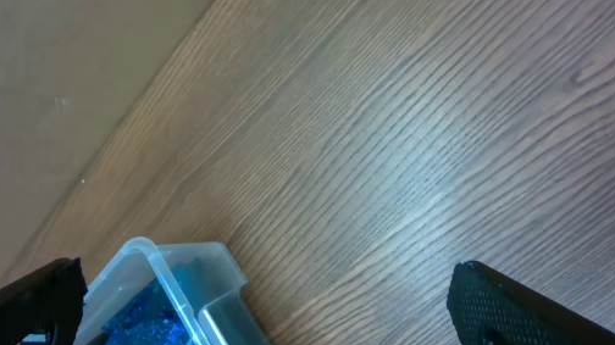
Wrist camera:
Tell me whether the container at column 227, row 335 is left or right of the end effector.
left
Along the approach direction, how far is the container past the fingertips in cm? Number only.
20.1
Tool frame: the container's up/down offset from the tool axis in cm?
27.0 down
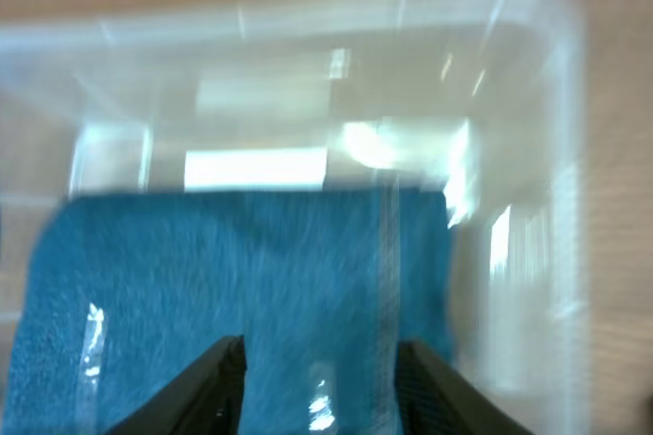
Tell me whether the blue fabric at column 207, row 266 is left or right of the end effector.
left
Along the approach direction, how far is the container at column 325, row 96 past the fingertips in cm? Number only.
22.0
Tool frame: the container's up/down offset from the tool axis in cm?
3.3 up
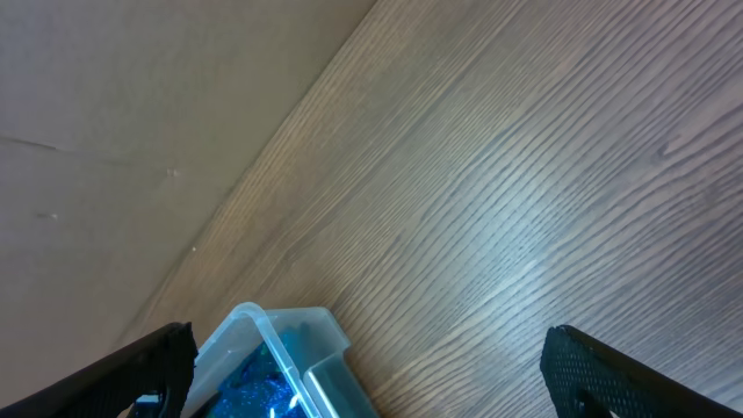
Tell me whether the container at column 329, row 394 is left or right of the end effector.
left
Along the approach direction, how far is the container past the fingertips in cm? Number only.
19.9
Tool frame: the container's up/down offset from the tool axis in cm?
26.3 down
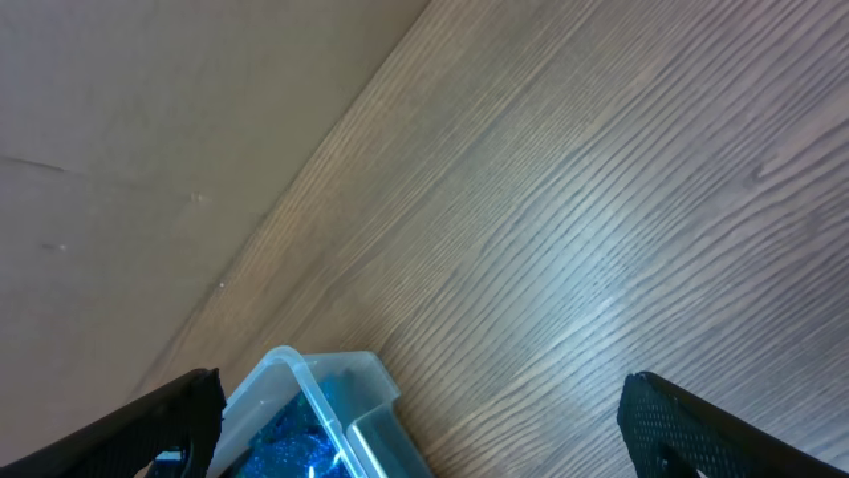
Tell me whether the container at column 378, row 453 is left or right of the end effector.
left
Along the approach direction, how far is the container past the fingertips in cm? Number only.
20.1
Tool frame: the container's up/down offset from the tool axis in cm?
26.9 down
